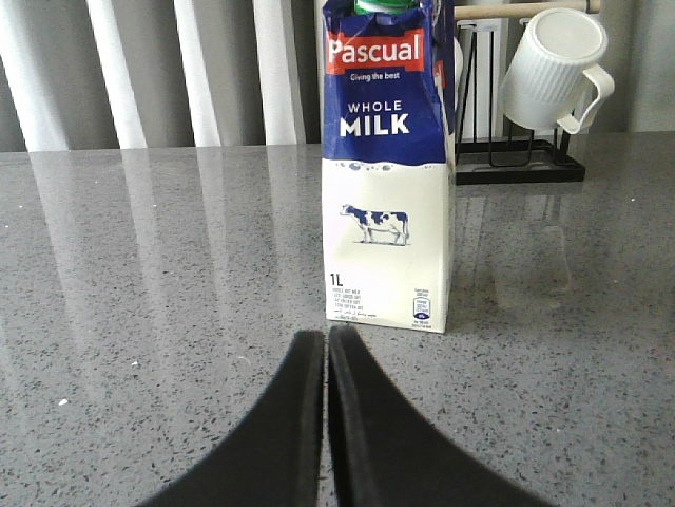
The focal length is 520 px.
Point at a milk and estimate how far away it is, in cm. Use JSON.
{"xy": [389, 170], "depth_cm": 27.3}
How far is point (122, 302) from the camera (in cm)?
36.8
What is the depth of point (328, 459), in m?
0.231
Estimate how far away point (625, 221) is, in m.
0.461
